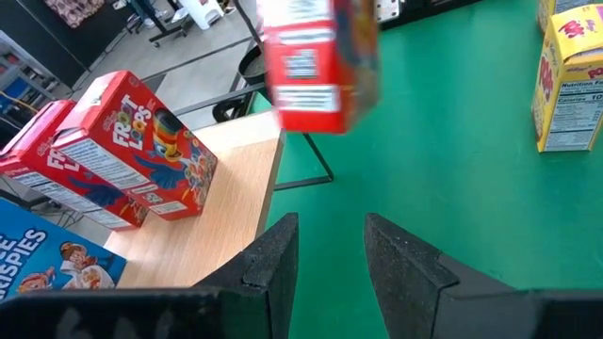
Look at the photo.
1. Can you tell me which is farther away, the red box at x=122, y=135 or the yellow cereal box at x=568, y=95?
yellow cereal box
2. How far does the laid box at x=51, y=260 lie from the point of view of this shot? (Unit: centimetres) Leave out the unit.
23.6
3. Longest side of the red box at x=122, y=135 — how long? (Unit: centimetres) Leave out the unit.
12.7
4. Tell me how wide the red box at x=122, y=135 is. (Unit: centimetres) Leave out the unit.
7.9
